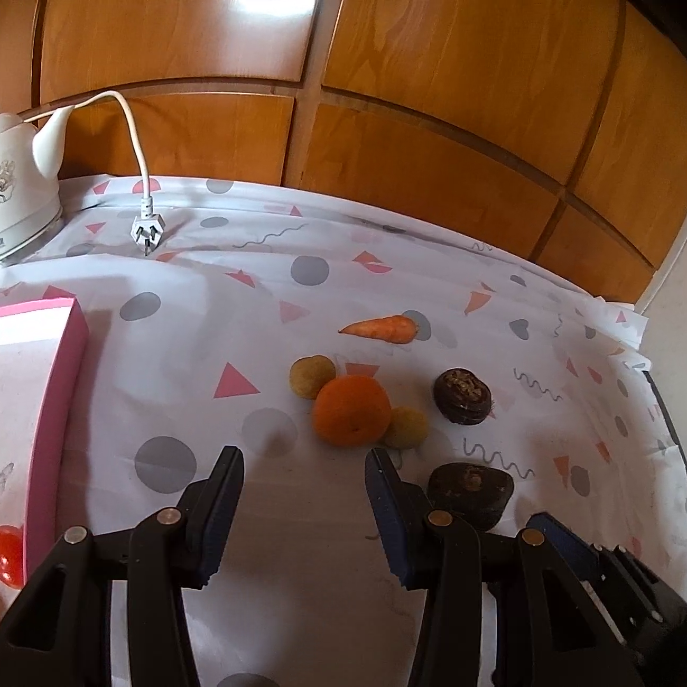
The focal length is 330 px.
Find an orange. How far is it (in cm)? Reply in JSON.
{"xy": [351, 414], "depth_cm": 15.6}
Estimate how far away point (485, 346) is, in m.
0.27
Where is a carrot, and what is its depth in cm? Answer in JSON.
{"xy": [398, 327], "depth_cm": 23.3}
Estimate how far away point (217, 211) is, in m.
0.33
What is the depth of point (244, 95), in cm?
26.2
